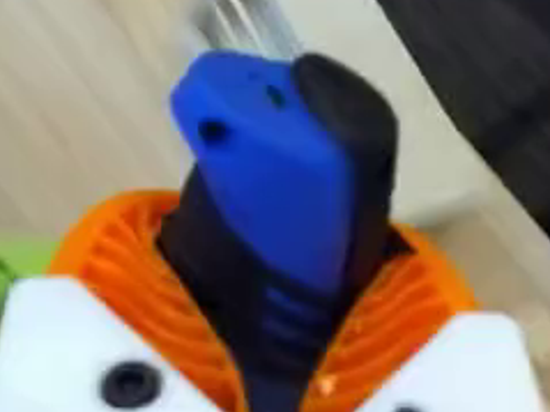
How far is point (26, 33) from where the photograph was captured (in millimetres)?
457

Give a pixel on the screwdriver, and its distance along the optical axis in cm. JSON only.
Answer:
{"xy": [265, 189], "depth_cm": 15.8}

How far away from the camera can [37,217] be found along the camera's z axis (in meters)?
0.40

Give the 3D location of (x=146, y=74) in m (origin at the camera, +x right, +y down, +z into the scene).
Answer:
(-0.074, -0.075, 0.479)

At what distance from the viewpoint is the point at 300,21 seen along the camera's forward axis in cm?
48.0

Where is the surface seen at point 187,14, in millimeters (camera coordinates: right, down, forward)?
(-52, -114, 494)

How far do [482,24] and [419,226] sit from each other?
1.94m

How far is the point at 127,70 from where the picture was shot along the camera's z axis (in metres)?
0.47

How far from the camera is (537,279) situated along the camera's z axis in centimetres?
54.3

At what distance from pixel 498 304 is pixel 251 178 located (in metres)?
0.39

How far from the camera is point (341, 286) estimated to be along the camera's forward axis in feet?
0.54

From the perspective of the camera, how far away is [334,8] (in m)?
0.50

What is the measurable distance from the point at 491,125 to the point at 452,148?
164.9 centimetres

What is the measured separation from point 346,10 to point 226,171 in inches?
14.43

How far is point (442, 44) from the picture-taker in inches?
84.24
